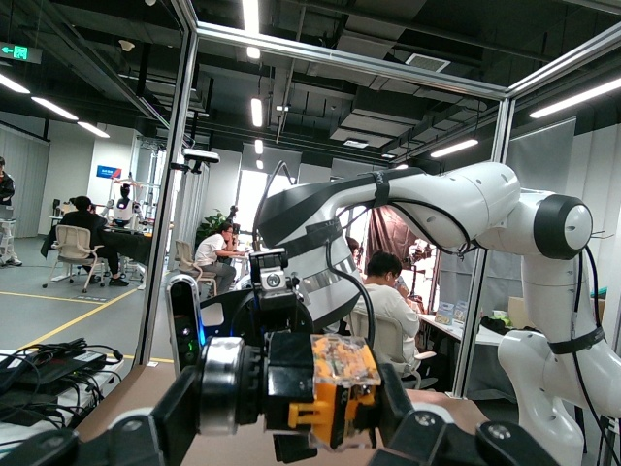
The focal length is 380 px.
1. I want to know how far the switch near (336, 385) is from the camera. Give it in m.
Depth: 0.126 m.
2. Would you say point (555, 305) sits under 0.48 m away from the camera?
Nope
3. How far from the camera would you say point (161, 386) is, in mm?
Around 1131 mm.
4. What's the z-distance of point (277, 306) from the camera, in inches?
Around 10.5 in.
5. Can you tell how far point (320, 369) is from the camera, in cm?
I'd say 13.2 cm.
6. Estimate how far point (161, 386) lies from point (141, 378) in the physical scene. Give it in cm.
Around 8.5 cm.
